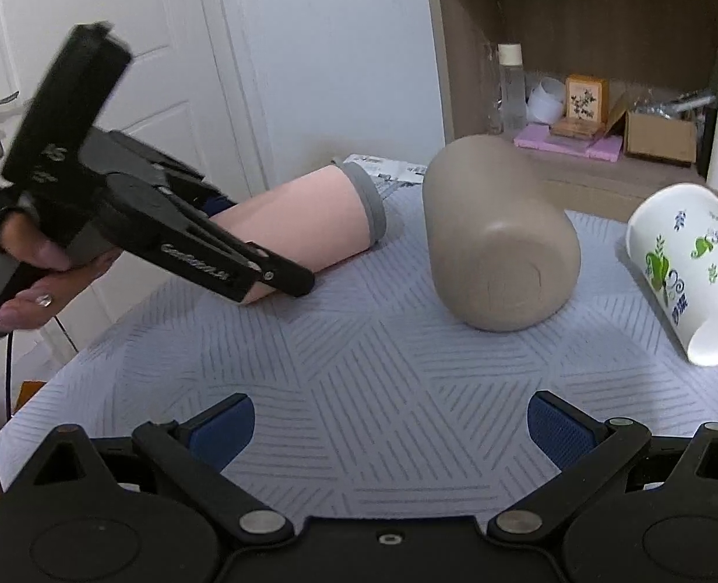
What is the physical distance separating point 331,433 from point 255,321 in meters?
0.103

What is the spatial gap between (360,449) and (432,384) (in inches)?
1.91

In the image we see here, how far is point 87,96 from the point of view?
14.0 centimetres

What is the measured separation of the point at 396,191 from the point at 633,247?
8.42 inches

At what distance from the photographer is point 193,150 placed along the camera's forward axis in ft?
4.124

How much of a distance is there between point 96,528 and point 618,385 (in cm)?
20.8

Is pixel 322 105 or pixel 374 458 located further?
pixel 322 105

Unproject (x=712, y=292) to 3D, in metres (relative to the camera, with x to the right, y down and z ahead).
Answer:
(0.159, 0.000, 0.149)

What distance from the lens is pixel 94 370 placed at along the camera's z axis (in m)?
0.254

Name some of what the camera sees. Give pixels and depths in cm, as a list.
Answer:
- tan cup (497,239): 18.2 cm
- white printed paper cup (697,274): 15.9 cm
- patterned tablecloth (394,361): 22.0 cm
- white door (74,11): 78.5 cm
- pink cup (312,212): 26.9 cm

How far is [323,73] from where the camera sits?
1.155 m

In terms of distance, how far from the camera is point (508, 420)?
0.178 metres

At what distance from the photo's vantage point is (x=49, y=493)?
0.054 meters

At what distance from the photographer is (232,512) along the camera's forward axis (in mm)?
59

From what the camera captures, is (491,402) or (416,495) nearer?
(416,495)

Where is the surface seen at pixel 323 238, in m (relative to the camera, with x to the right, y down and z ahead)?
(-0.022, -0.033, 0.275)

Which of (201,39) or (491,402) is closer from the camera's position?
(491,402)

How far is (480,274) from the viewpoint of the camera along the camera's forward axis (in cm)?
19.3
